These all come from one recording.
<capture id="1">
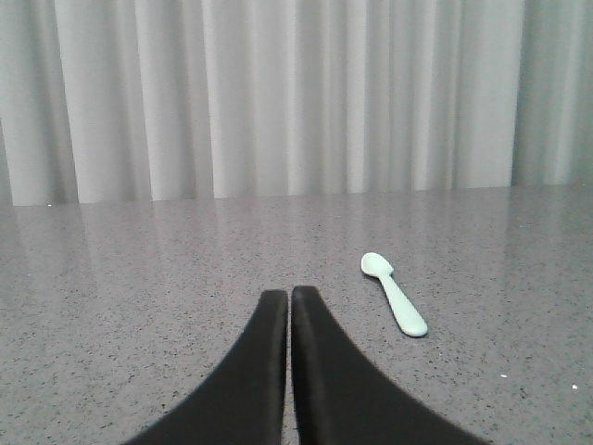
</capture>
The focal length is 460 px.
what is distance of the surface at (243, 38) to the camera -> about 829 millimetres
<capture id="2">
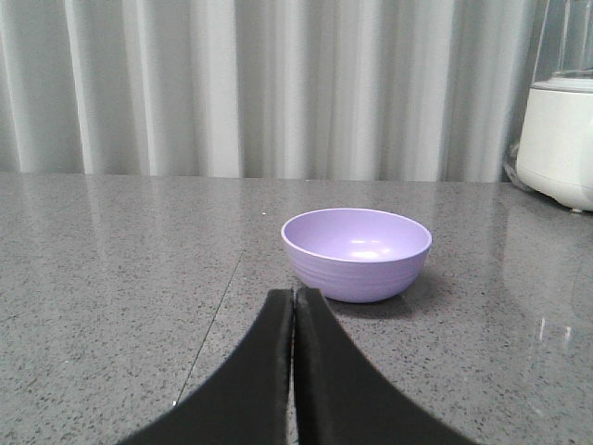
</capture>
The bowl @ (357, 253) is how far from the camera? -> about 461 millimetres
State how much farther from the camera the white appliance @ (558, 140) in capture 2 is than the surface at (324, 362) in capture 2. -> about 552 millimetres
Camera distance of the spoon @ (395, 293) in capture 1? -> about 433 millimetres
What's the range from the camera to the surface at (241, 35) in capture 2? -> about 780 millimetres
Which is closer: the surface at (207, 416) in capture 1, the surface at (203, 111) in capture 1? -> the surface at (207, 416) in capture 1
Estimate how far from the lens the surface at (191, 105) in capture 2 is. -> about 846 millimetres
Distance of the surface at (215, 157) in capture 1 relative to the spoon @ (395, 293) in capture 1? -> about 499 millimetres
